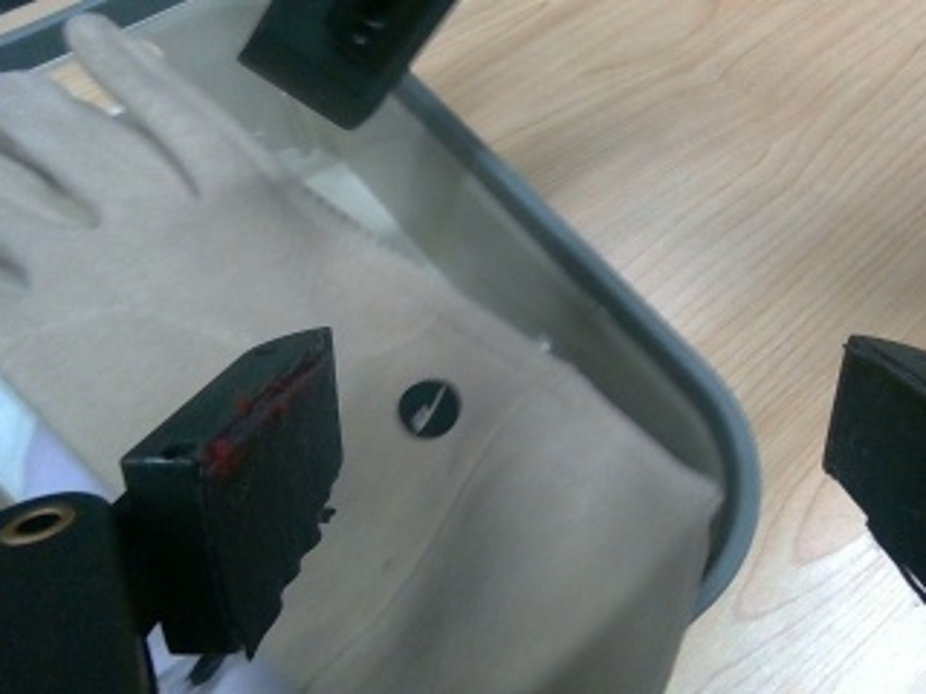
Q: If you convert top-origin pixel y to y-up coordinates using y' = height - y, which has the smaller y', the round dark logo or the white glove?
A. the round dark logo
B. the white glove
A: B. the white glove
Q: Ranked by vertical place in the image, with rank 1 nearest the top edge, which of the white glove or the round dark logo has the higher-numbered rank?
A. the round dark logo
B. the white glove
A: B. the white glove
